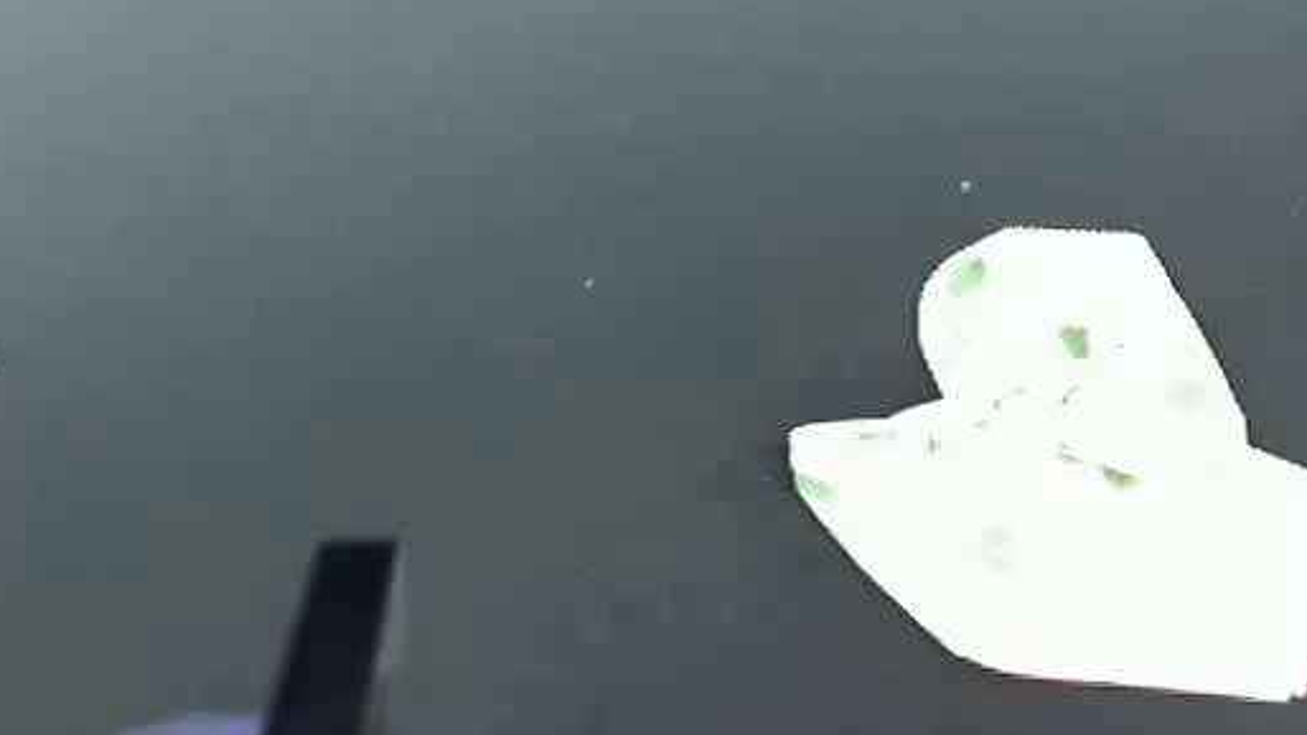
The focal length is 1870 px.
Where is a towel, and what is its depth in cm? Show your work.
Pixel: (1074, 530)
Endpoints: (917, 317), (1298, 698)
Size in pixels = sqrt((1298 - 917)**2 + (698 - 317)**2) = 539 px
Real size ~ 17.7 cm
Distance = focal length * real size / size in pixels = 1870 * 17.7 / 539 = 61.4 cm
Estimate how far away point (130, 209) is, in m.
0.598
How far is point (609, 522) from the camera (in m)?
0.607
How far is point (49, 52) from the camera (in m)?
0.590
